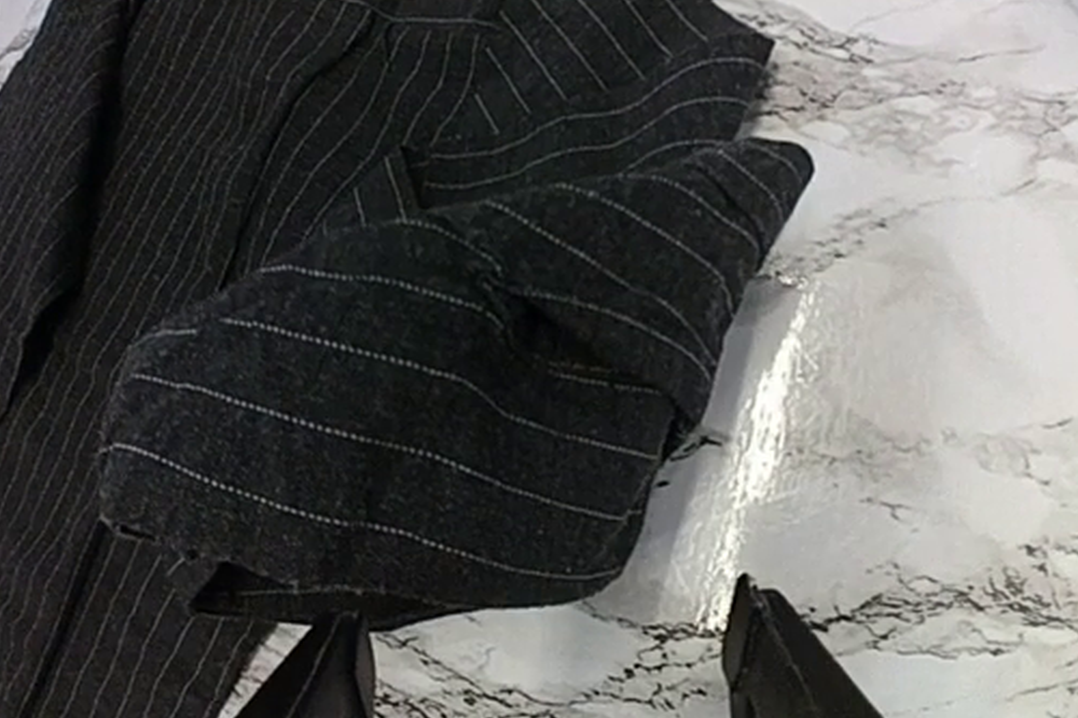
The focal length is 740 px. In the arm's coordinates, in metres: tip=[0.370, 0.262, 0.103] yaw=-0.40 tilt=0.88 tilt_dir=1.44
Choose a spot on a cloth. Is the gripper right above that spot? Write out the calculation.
Cloth: pixel (352, 95)
Where the gripper would land: (642, 604)
Offset right in the image: about -0.089 m
Offset up in the image: about 0.167 m
Image right, in the arm's axes = (cos(yaw), sin(yaw)) = (cos(-0.40), sin(-0.40)) = (0.921, -0.389)
Image up, in the arm's axes = (-sin(yaw), cos(yaw)) = (0.389, 0.921)
Move = offset right * image right + offset up * image up = -0.089 * (0.921, -0.389) + 0.167 * (0.389, 0.921) = (-0.017, 0.188) m
Target = tip + move = (0.370, 0.262) + (-0.017, 0.188) = (0.353, 0.450) m
Distance to move = sqrt((-0.017)^2 + 0.188^2) = 0.189 m
Lined up (within 0.02 m)? 0.189 >= 0.02, so no
